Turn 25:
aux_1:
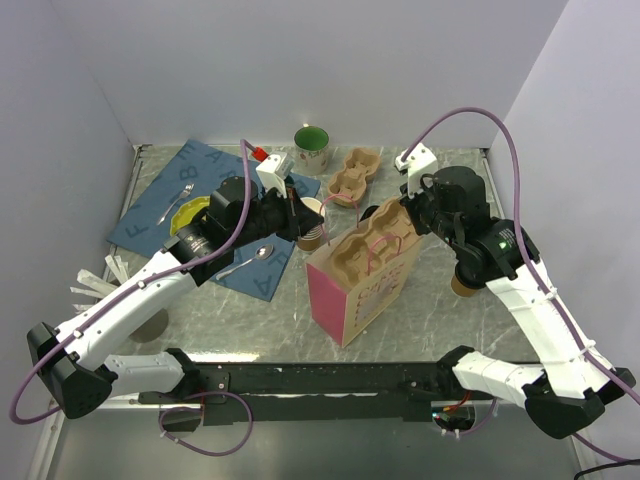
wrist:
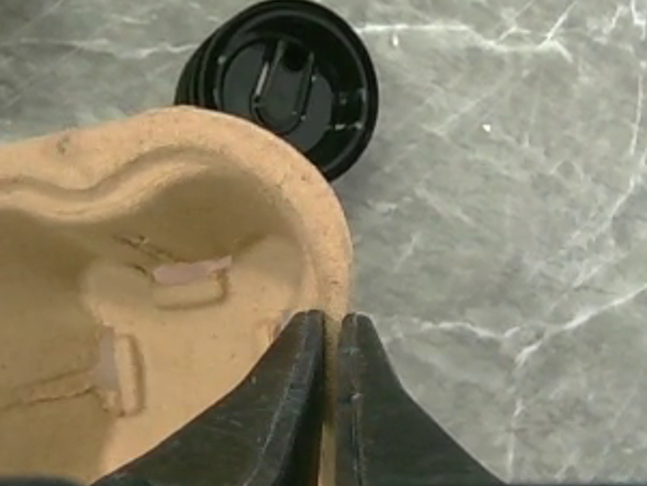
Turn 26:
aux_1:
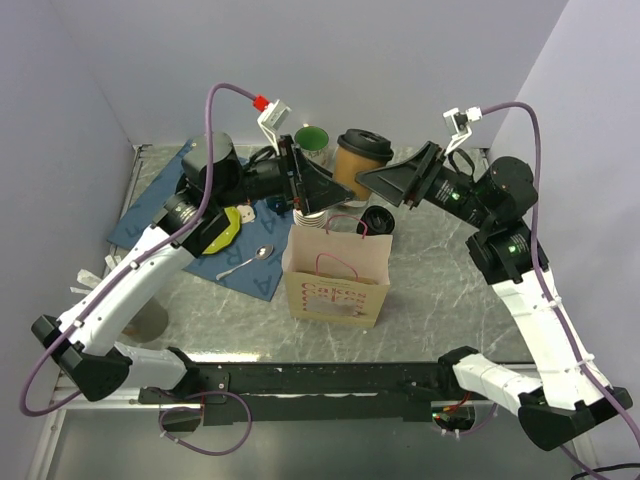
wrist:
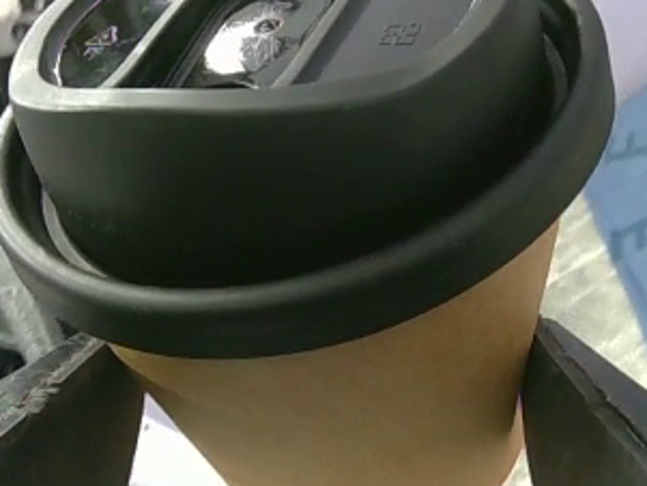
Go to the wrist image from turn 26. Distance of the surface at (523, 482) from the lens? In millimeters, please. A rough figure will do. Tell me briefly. Looks like 710mm.
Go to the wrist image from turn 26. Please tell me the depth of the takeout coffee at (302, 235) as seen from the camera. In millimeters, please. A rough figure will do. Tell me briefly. Depth: 89mm.
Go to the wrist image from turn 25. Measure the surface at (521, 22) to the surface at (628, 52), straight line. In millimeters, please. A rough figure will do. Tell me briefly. Close to 79mm.
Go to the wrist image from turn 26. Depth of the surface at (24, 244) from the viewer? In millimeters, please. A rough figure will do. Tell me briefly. Around 101mm.
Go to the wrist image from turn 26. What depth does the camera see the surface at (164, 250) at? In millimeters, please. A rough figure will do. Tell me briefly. Estimated at 93mm.
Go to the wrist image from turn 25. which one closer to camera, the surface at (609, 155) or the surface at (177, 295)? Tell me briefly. The surface at (177, 295), I think.
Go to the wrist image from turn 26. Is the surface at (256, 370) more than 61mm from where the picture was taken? yes
